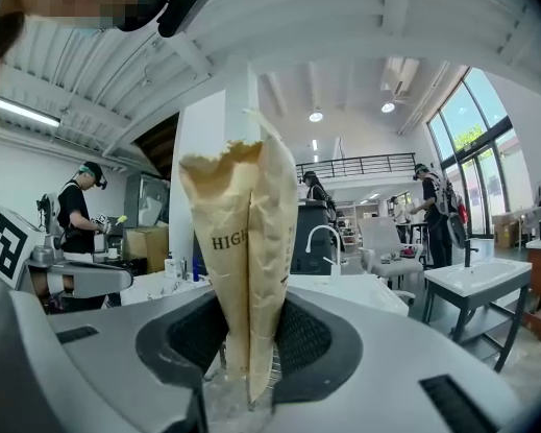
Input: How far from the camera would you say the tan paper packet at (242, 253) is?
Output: roughly 0.07 meters
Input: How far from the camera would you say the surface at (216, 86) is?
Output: roughly 1.31 meters
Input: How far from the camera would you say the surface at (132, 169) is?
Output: roughly 2.61 meters
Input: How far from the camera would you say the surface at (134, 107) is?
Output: roughly 1.50 meters
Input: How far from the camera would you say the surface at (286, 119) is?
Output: roughly 5.66 meters
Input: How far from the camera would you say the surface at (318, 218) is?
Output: roughly 1.22 meters
